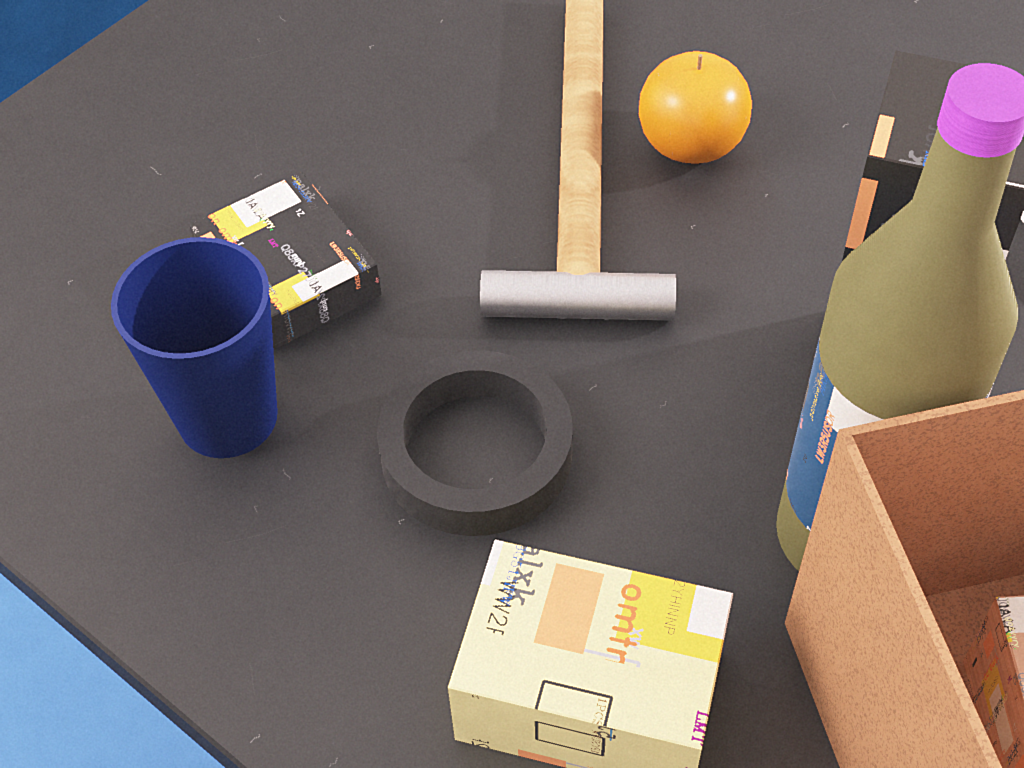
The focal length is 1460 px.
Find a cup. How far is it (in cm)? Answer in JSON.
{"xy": [197, 316], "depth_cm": 78.2}
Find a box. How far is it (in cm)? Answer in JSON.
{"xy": [587, 663], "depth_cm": 65.2}
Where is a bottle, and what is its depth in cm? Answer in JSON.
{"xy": [917, 295], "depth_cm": 57.1}
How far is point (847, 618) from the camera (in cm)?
62.7
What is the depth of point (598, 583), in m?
0.675
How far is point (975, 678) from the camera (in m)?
0.691
